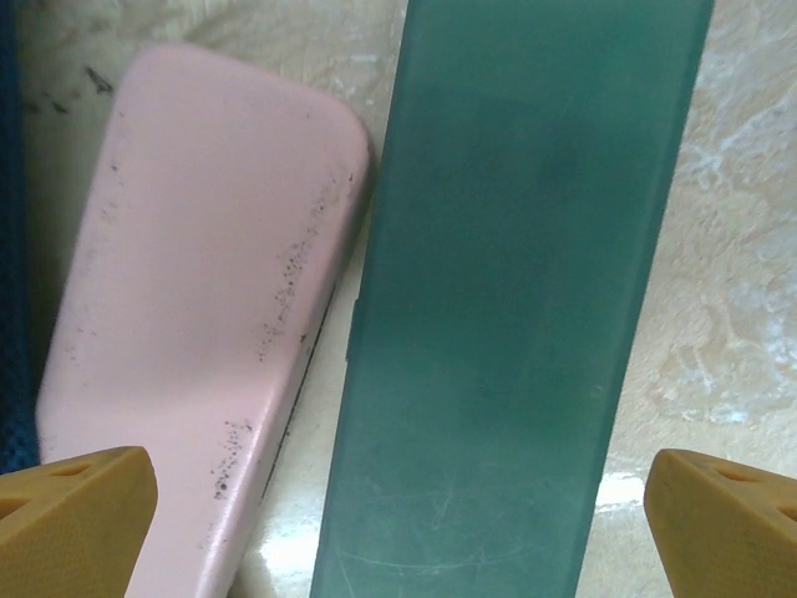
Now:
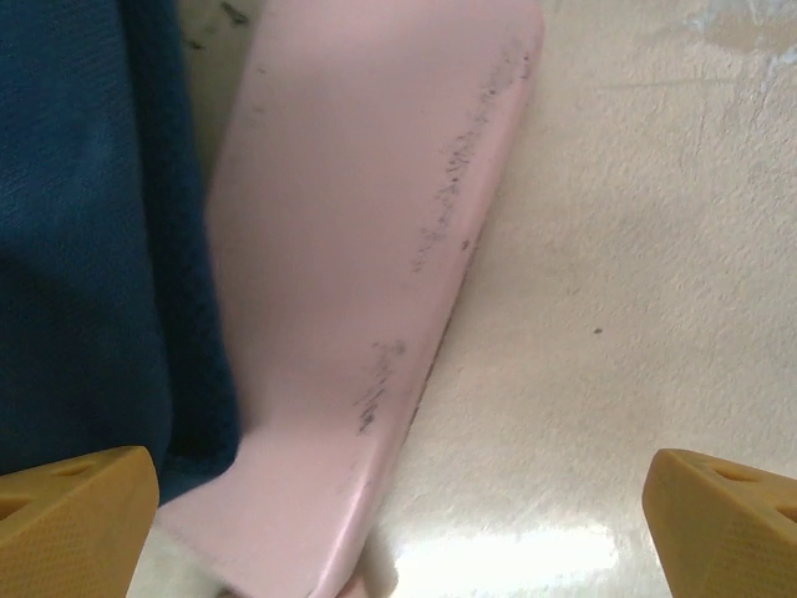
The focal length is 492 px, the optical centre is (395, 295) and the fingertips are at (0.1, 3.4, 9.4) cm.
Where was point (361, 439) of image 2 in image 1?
[217, 503]
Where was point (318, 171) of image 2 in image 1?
[169, 267]
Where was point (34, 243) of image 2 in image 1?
out of view
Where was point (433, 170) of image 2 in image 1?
[272, 273]
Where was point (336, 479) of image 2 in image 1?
[196, 537]
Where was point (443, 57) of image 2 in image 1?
[279, 172]
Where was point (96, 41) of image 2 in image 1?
out of view
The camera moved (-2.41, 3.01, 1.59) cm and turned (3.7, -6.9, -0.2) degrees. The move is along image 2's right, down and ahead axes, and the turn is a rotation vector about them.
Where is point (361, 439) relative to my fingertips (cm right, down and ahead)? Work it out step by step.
Match in image 1: (217, 503)
Lens distortion: small
Without the rotation = (217, 503) rotated by (-3.7, 6.9, 0.2) degrees = (277, 533)
Disparity in y = 533 - 439 = 94 px
Pixels from centre = 533 - 295 = 238 px
Depth = (focal length * move down - pixels from centre * move ahead) / disparity = (492 * 3.01 - 238 * 1.59) / 94 = (1480.92 - 378.42) / 94 = 1102.5 / 94 = 11.7 cm
Right of the camera = (x - centre x) * depth / focal length = (361 - 395) * 11.7 / 492 = -0.8 cm
Down from the camera = (y - centre y) * depth / focal length = (439 - 295) * 11.7 / 492 = 3.4 cm
Offset = (right, down, depth) - fingertips = (-0.8, 3.4, 11.7) - (0.1, 3.4, 9.4) = (-0.9, 0.0, 2.3) cm
Would the fingertips close on that exact spot? no
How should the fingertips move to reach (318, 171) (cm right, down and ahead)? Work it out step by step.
Match in image 1: (169, 267)
Lens distortion: small
Without the rotation = (169, 267) rotated by (-3.7, 6.9, 0.2) degrees = (238, 299)
Disparity in y = 299 - 171 = 128 px
Pixels from centre = 299 - 295 = 4 px
Depth = (focal length * move down - pixels from centre * move ahead) / disparity = (492 * 3.01 - 4 * 1.59) / 128 = (1480.92 - 6.36) / 128 = 1474.56 / 128 = 11.5 cm
Right of the camera = (x - centre x) * depth / focal length = (318 - 395) * 11.5 / 492 = -1.8 cm
Down from the camera = (y - centre y) * depth / focal length = (171 - 295) * 11.5 / 492 = -2.9 cm
Offset = (right, down, depth) - fingertips = (-1.8, -2.9, 11.5) - (0.1, 3.4, 9.4) = (-1.9, -6.3, 2.1) cm
Would the fingertips close on that exact spot? no
